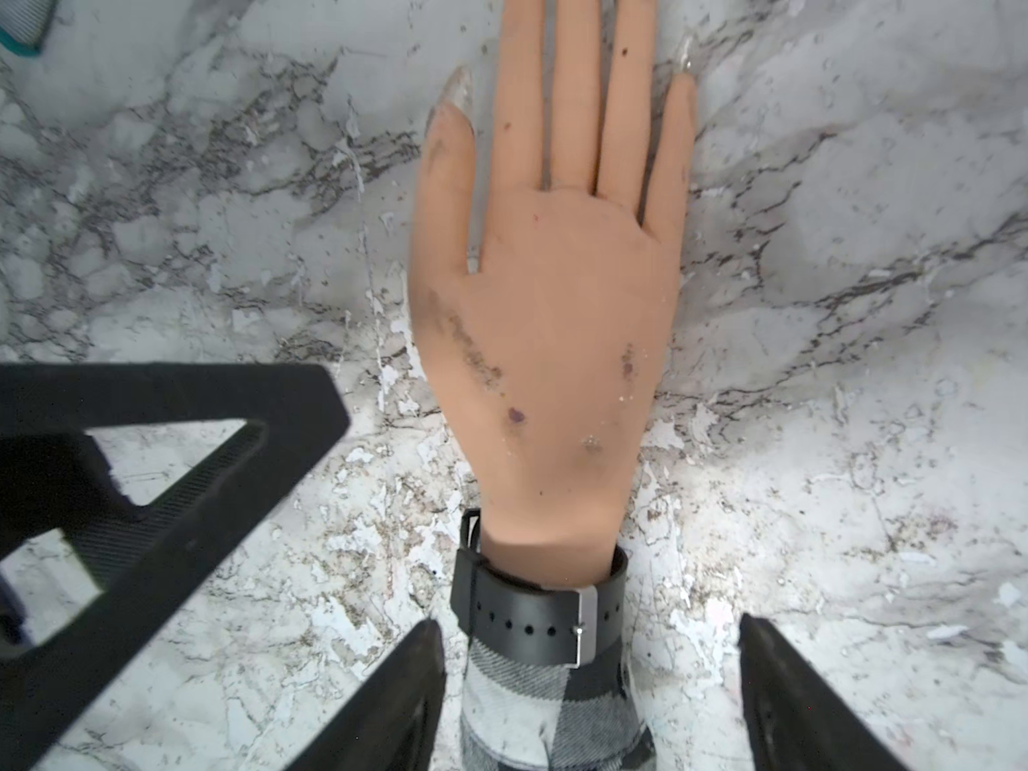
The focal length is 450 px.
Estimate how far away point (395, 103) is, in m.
0.18
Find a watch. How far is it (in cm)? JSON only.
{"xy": [539, 625], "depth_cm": 13.1}
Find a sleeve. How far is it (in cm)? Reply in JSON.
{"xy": [557, 736], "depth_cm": 13.3}
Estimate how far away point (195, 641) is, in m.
0.24
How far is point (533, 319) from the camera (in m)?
0.14
